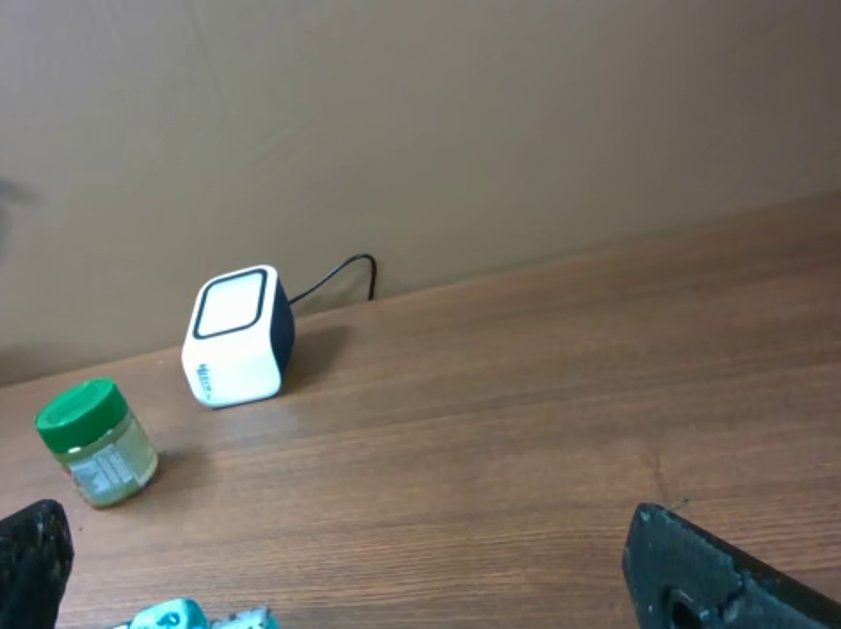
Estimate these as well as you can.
The side of the gripper that the jar seen at (91, 432) is on is the left.
The image puts the jar seen at (91, 432) at a depth of 43 centimeters.
